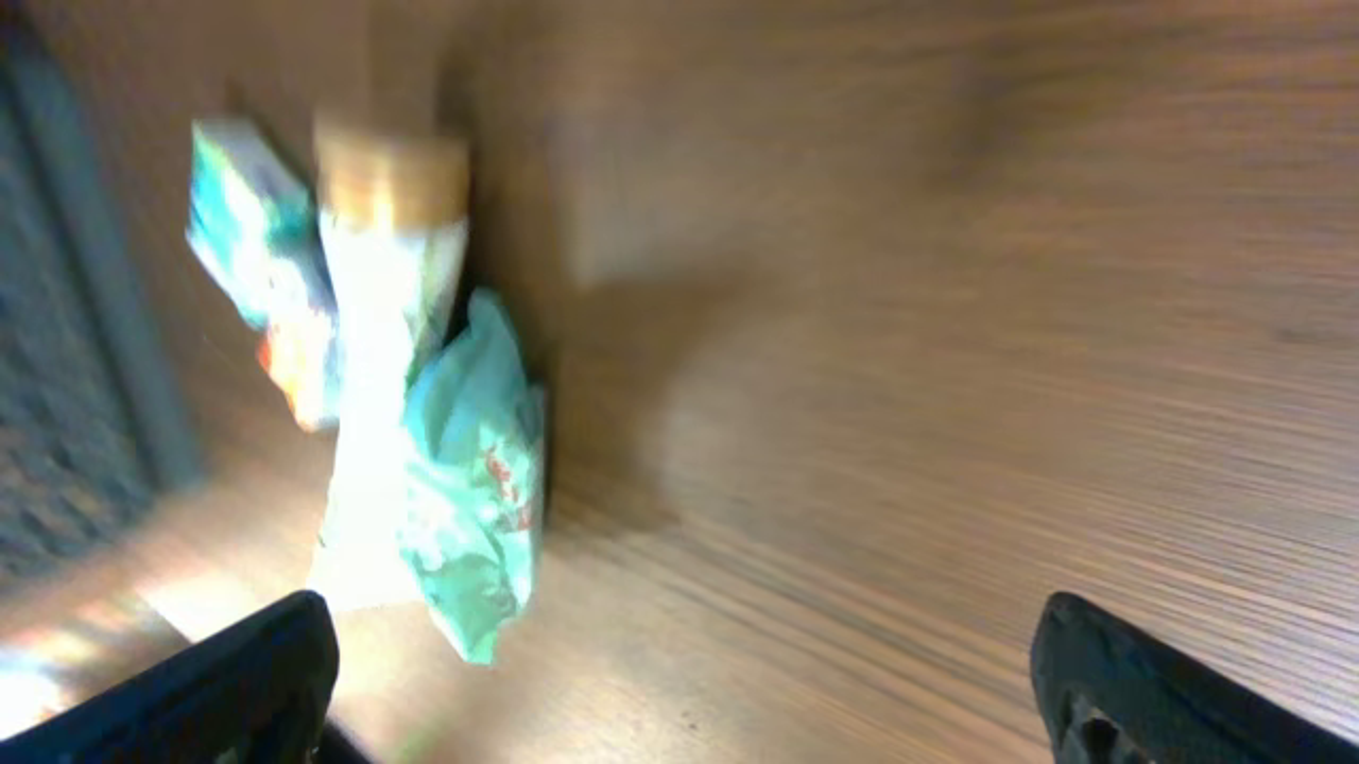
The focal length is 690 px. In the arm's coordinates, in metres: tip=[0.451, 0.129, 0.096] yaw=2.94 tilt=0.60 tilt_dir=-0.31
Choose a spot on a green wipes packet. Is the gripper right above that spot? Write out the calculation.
Green wipes packet: at (470, 537)
Going straight down, the gripper lands at: (906, 394)
Offset right in the image ≈ -0.133 m
Offset up in the image ≈ -0.074 m
Image right, in the arm's axes = (cos(yaw), sin(yaw)) = (cos(2.94), sin(2.94)) = (-0.980, 0.200)
Image up, in the arm's axes = (-sin(yaw), cos(yaw)) = (-0.200, -0.980)
Move = offset right × image right + offset up × image up = -0.133 × (-0.980, 0.200) + (-0.074) × (-0.200, -0.980) = (0.145, 0.046) m
Target = tip + move = (0.451, 0.129) + (0.145, 0.046) = (0.596, 0.175) m
Length of the move = √(0.145² + 0.046²) = 0.152 m
Lined up (within 0.02 m)? 0.152 ≥ 0.02, so no
